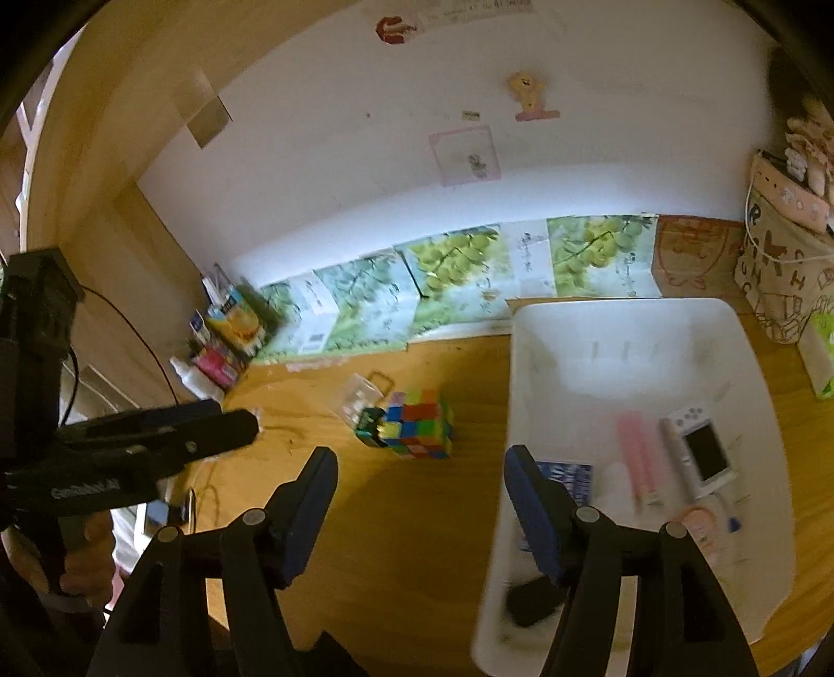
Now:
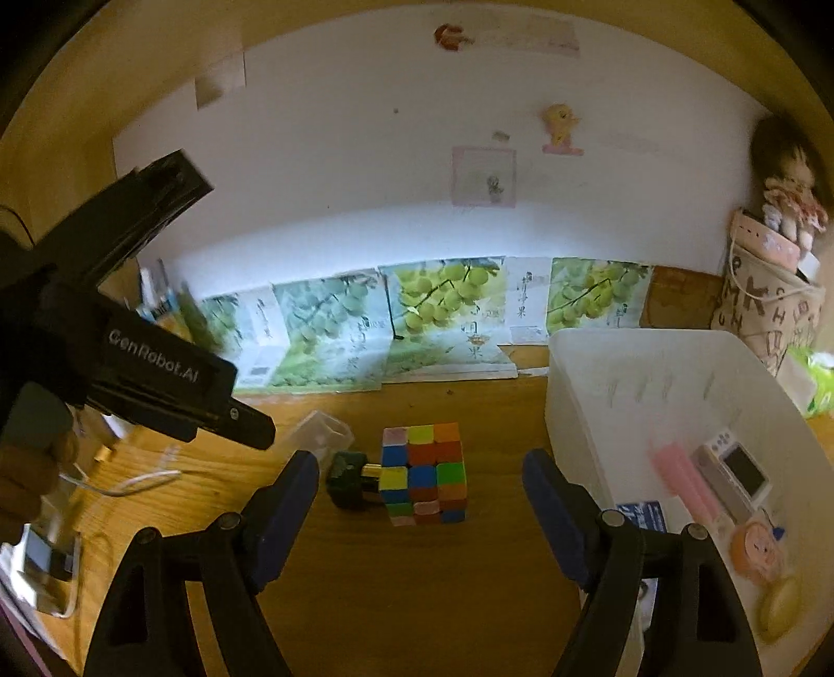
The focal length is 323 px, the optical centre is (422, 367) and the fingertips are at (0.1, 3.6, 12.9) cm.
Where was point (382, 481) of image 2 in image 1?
[383, 432]
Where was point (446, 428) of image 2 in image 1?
[429, 393]
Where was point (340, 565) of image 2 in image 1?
[367, 486]
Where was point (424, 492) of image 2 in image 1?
[411, 440]
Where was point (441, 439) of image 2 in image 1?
[425, 401]
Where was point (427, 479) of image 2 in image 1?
[411, 431]
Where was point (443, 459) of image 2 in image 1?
[424, 416]
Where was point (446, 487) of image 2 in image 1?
[424, 437]
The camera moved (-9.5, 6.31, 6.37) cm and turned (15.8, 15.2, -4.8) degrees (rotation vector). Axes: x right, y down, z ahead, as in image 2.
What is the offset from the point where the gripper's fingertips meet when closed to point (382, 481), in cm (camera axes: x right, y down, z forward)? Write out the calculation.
In image 1: (383, 432)
Lens distortion: small
Without the rotation = (383, 432) rotated by (-15.8, -15.2, 4.8) degrees = (270, 535)
Shift in x = 270 - 382 = -112 px
Pixels from centre = 270 - 422 = -152 px
Depth = (focal length * move right - pixels from centre * move ahead) / shift = (323 * (-9.5) - (-152) * 6.37) / (-112) = (-3068.5 - (-968.24)) / (-112) = -2100.26 / (-112) = 18.8 cm
Right of the camera ~ -2.4 cm
Down from the camera ~ 7.0 cm
From the fingertips = (right, down, depth) - fingertips = (-2.4, 7.0, 18.8) - (0.1, 3.6, 12.9) = (-2.5, 3.4, 5.9) cm
Is that point where the fingertips would close? no
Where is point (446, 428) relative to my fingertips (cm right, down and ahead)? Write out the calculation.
In image 1: (429, 393)
Lens distortion: small
Without the rotation = (429, 393) rotated by (-15.8, -15.2, 4.8) degrees = (332, 487)
Shift in x = 332 - 446 = -114 px
Pixels from centre = 332 - 422 = -90 px
Depth = (focal length * move right - pixels from centre * move ahead) / shift = (323 * (-9.5) - (-90) * 6.37) / (-114) = (-3068.5 - (-573.3)) / (-114) = -2495.2 / (-114) = 21.9 cm
Right of the camera = (x - centre x) * depth / focal length = (446 - 422) * 21.9 / 323 = 1.6 cm
Down from the camera = (y - centre y) * depth / focal length = (428 - 367) * 21.9 / 323 = 4.1 cm
From the fingertips = (right, down, depth) - fingertips = (1.6, 4.1, 21.9) - (0.1, 3.6, 12.9) = (1.5, 0.5, 9.0) cm
Is that point where the fingertips would close? no
